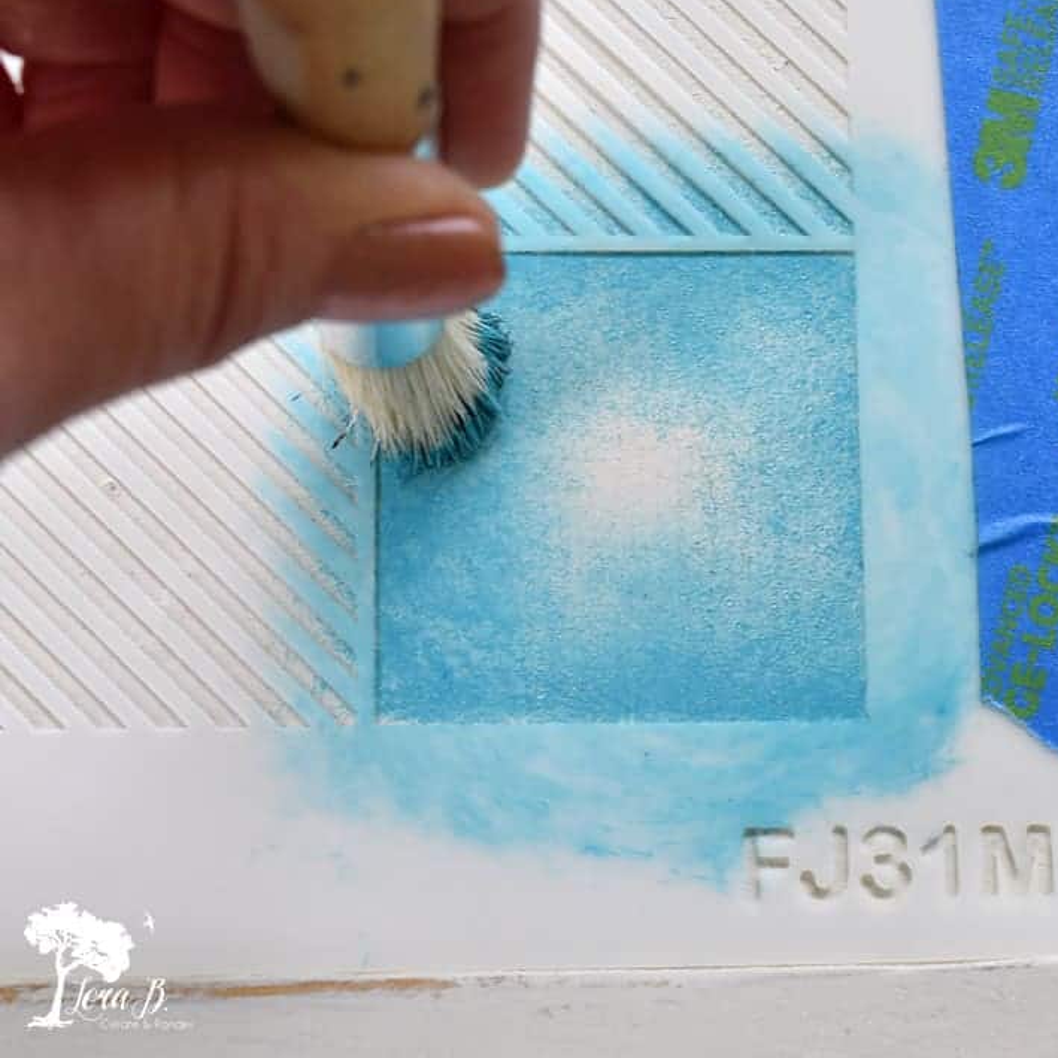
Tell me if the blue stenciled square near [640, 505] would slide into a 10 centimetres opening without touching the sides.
yes
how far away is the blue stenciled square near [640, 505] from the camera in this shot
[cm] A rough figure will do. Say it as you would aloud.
twenty-one centimetres
